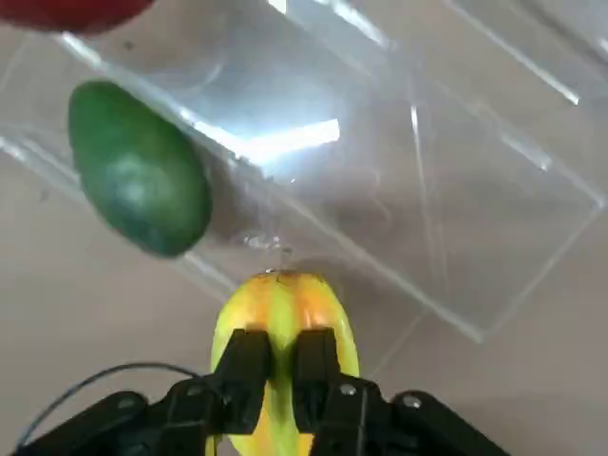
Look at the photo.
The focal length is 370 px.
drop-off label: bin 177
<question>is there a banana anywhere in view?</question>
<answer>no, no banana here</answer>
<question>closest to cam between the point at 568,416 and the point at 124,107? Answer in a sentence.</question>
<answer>It's the point at 124,107.</answer>
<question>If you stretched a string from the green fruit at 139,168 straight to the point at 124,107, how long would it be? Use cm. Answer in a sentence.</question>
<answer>It comes to 3.1 centimeters.</answer>
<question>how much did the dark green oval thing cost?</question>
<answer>can't tell from a photo</answer>
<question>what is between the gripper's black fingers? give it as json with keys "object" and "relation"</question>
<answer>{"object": "yellow star fruit", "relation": "between the gripper's black fingers"}</answer>
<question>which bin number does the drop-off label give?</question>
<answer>the label says bin 177.</answer>
